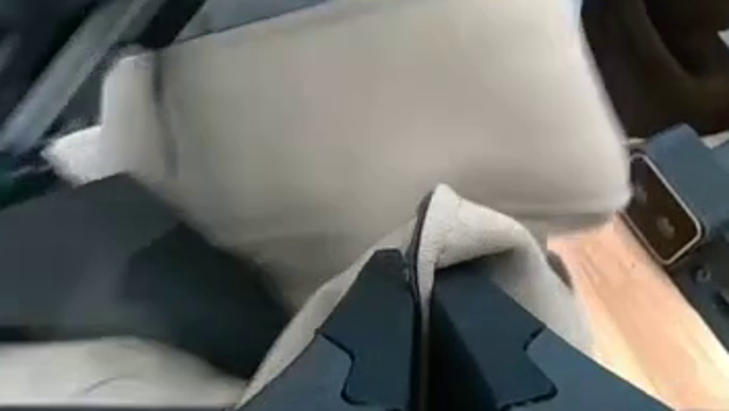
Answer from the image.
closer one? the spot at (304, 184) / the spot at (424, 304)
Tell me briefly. the spot at (424, 304)
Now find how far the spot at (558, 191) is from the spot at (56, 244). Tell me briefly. About 0.085m apart.
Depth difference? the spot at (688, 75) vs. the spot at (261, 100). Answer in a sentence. I'd say 0.696m.
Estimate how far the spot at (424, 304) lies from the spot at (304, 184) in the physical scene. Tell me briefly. approx 0.045m
